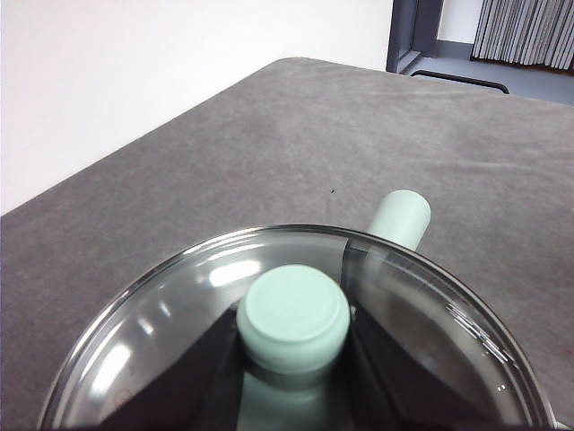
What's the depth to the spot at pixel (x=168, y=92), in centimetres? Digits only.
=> 58.1
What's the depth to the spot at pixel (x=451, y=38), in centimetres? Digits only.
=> 294.9
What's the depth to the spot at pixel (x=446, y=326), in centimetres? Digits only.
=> 16.2
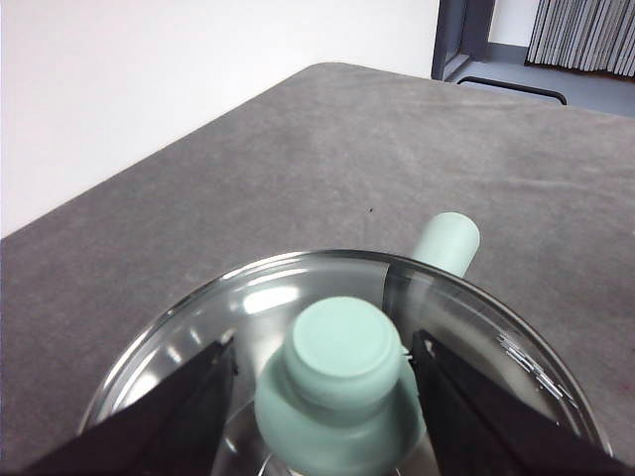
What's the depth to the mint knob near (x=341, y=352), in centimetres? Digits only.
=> 11.1
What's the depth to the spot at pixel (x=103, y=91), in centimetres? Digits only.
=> 48.1
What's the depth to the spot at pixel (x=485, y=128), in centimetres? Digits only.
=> 60.6
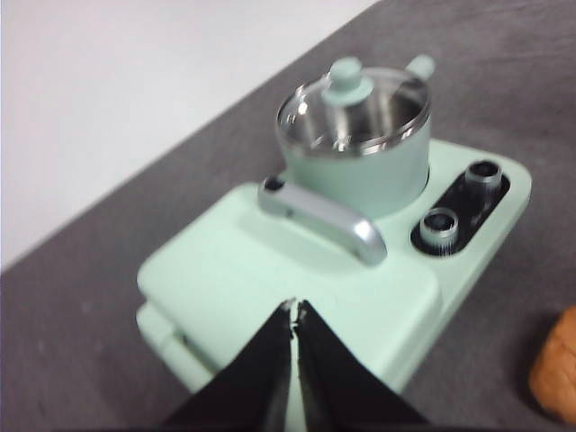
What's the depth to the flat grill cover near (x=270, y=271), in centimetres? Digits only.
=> 36.4
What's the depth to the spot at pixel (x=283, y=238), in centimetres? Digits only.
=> 39.0
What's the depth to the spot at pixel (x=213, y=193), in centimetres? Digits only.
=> 61.8
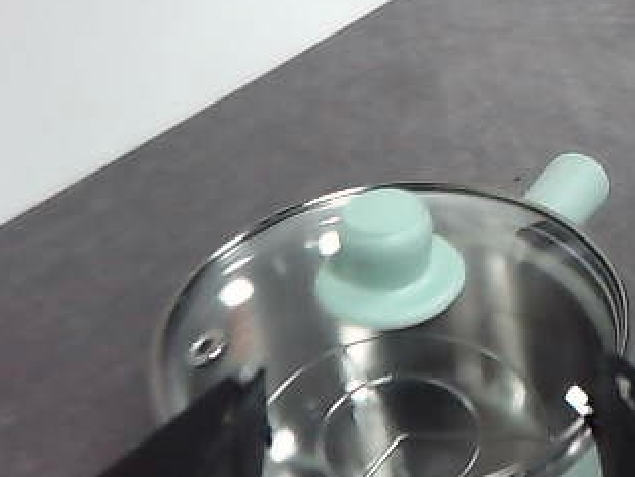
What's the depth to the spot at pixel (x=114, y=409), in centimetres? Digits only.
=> 51.0
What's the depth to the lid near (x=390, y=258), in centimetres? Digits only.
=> 28.8
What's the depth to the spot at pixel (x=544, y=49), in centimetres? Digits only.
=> 78.5
